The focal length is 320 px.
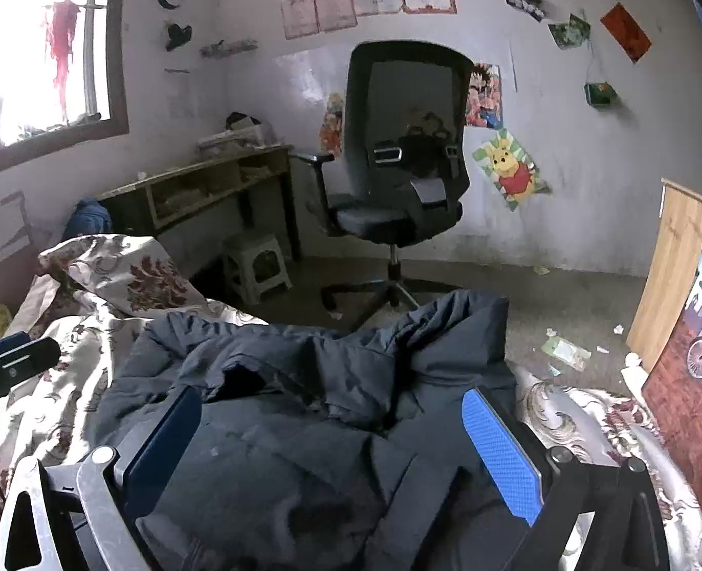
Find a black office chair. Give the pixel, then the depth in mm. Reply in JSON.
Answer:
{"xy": [397, 187], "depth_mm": 823}

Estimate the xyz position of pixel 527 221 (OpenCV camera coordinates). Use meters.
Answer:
(0.978, -0.354, 1.512)

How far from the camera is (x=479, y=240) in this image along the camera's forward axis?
5.357ft

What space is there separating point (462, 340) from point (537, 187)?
153.2 cm

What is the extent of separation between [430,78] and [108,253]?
0.896 meters

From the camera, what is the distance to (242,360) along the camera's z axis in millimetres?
261

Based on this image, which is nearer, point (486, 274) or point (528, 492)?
point (528, 492)

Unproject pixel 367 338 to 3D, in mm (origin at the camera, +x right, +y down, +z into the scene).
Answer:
(17, 56, 330)

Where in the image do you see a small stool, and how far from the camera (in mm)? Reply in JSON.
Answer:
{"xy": [258, 264], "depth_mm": 1464}

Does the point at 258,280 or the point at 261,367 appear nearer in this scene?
the point at 261,367

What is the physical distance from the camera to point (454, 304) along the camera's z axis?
13.41 inches

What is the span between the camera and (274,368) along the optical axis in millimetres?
267

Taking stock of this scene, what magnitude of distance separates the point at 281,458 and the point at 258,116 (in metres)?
1.819

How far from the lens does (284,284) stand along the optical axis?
157.2 centimetres

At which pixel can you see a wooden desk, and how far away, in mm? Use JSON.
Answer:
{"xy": [214, 187], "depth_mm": 1056}

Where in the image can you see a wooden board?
(669,274)

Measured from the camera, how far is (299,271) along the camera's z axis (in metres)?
1.752

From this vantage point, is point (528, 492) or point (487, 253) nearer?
point (528, 492)

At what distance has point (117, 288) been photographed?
1.628ft

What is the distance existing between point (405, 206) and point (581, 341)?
3.045 feet

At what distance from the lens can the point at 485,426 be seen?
89mm
